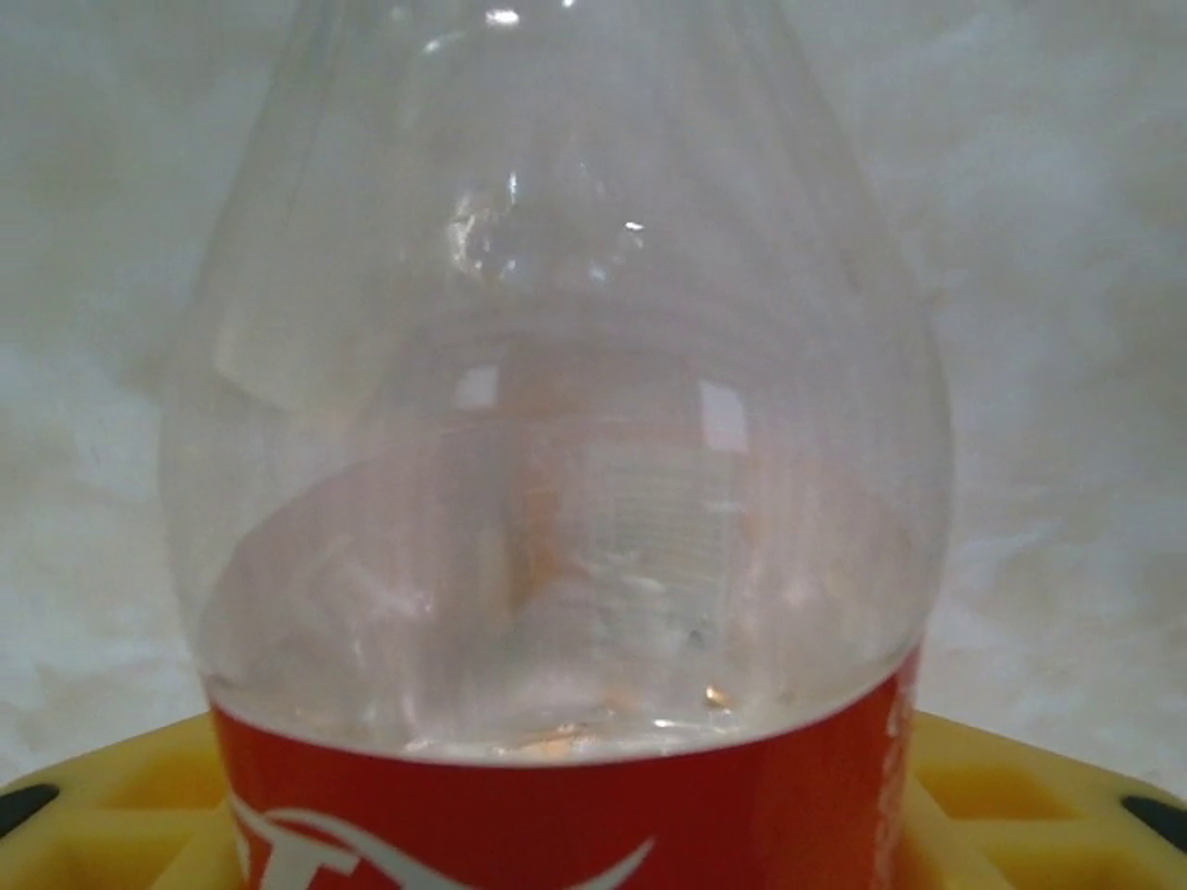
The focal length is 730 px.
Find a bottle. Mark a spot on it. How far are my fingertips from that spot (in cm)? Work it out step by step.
Where the fingertips would meet: pixel (587, 717), depth ≈ 9.4 cm
Bottle: pixel (559, 453), depth ≈ 16.7 cm
Forward = object depth - fingertip depth = 16.7 - 9.4 = 7.3 cm
Right of the fingertips ≈ -0.6 cm
Down from the fingertips ≈ -3.4 cm
Distance = sqrt(forward^2 + right^2 + down^2) = sqrt(7.3^2 + (-0.6)^2 + (-3.4)^2) = 8.1 cm
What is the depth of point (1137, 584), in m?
0.19
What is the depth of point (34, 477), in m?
0.15
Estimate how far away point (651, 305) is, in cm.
16.7
